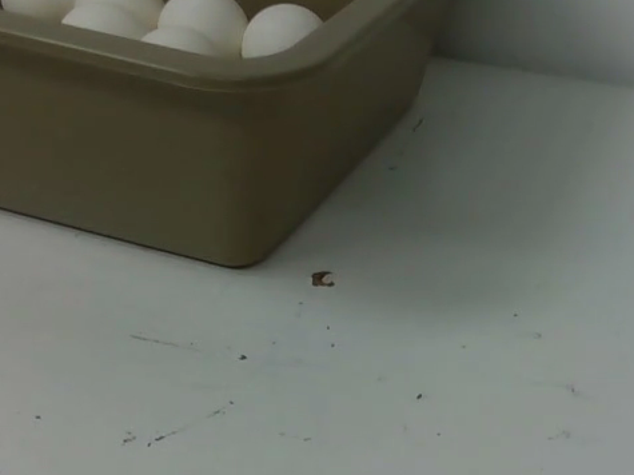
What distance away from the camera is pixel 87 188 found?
1.476 feet

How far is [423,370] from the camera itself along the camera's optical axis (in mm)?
389

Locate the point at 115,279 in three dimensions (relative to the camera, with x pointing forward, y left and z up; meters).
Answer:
(0.437, 0.070, -0.015)

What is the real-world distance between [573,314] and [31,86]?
7.86 inches

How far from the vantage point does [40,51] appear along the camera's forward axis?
0.40 metres

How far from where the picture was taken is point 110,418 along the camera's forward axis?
0.37 metres

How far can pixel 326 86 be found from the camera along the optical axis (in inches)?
16.32

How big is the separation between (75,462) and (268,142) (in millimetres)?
120

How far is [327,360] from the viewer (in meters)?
0.39

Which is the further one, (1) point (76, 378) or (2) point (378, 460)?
(1) point (76, 378)

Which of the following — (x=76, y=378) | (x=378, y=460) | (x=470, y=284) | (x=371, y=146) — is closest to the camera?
(x=378, y=460)

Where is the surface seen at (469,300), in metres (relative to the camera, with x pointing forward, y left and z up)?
(0.422, -0.053, -0.022)

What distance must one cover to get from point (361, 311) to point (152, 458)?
9.6 centimetres

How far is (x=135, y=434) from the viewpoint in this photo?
366 mm

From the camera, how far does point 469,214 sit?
1.554ft

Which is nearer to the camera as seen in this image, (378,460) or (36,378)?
(378,460)

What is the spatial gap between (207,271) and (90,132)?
0.06 metres

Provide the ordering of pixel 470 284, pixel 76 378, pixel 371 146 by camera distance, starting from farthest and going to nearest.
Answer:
1. pixel 371 146
2. pixel 470 284
3. pixel 76 378

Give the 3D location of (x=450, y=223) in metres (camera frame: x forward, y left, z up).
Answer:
(0.468, -0.051, 0.006)

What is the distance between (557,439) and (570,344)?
49mm

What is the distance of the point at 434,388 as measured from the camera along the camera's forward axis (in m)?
0.38

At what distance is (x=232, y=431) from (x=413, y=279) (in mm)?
101

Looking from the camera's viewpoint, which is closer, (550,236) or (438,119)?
(550,236)
